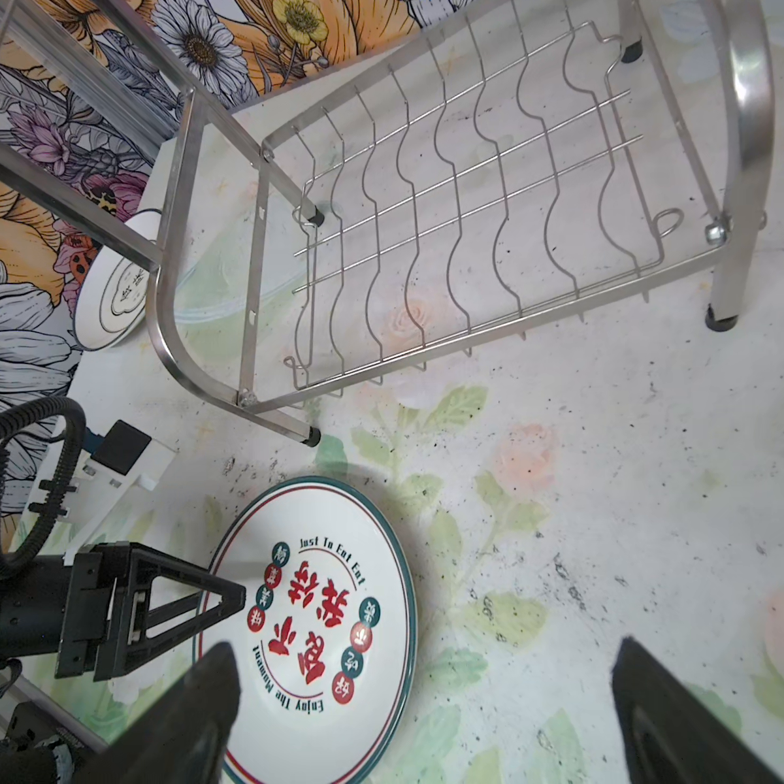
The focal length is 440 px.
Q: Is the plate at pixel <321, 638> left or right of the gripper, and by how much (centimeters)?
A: Left 7.7 centimeters
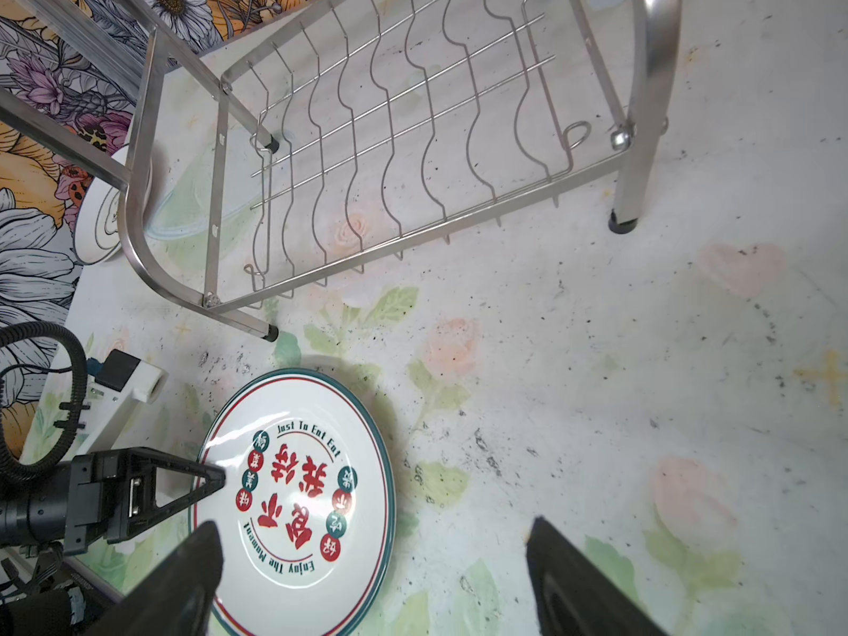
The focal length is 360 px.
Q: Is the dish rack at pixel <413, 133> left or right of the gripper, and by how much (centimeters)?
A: Right 3.4 centimeters
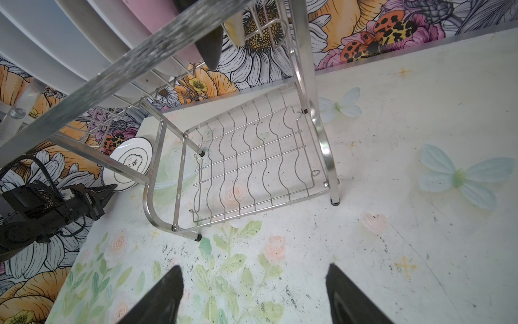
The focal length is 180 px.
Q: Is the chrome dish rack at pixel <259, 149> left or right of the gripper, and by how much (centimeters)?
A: Right 1.1 centimeters
